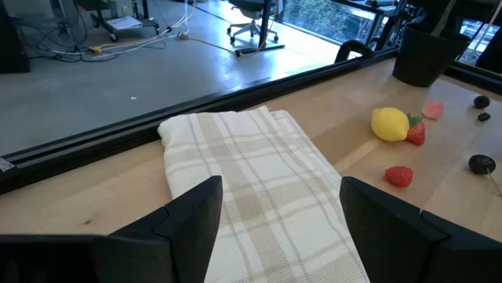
Question: Moving the lemon at [390, 124] away from the photo's centre by pulling: which side is the puller on, right or left?
Answer: right

Question: Counting everything to the gripper's left as seen by the camera, is the lemon at [390, 124] one of the things counted?
Answer: no

